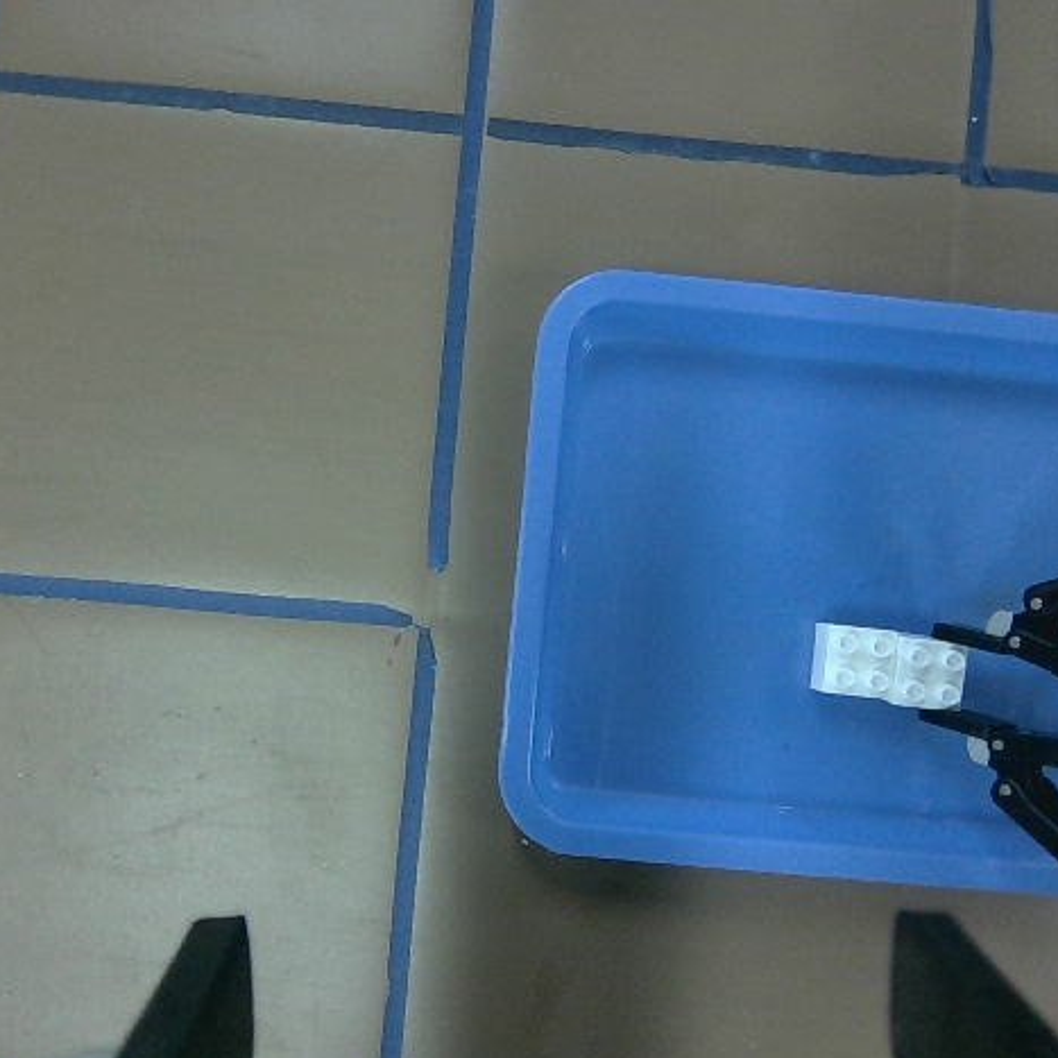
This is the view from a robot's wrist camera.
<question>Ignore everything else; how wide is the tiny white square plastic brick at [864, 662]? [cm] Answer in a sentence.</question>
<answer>Width-wise, the tiny white square plastic brick at [864, 662] comes in at 3.2 centimeters.</answer>
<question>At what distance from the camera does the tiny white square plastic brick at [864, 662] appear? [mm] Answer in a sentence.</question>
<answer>The tiny white square plastic brick at [864, 662] is at a depth of 488 millimeters.</answer>
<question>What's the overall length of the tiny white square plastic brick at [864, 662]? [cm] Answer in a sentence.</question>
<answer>The object referred to as the tiny white square plastic brick at [864, 662] is roughly 6.9 centimeters long.</answer>
